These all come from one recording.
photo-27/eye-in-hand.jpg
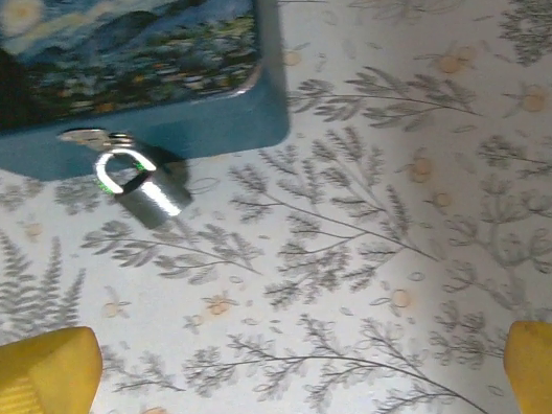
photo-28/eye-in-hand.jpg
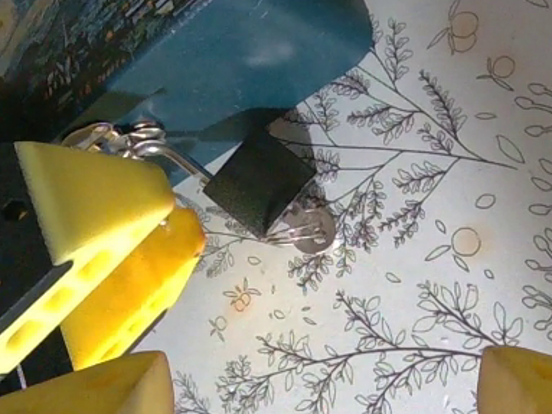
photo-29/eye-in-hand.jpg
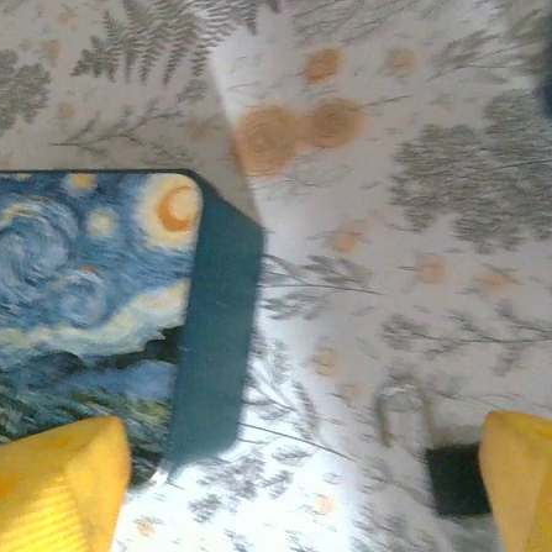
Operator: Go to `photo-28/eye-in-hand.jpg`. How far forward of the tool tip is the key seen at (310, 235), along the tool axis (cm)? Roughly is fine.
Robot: ~11 cm
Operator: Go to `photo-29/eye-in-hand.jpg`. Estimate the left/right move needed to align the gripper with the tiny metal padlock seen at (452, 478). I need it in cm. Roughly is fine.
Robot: right 7 cm
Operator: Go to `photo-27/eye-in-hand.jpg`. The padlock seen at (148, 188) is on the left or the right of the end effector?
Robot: left
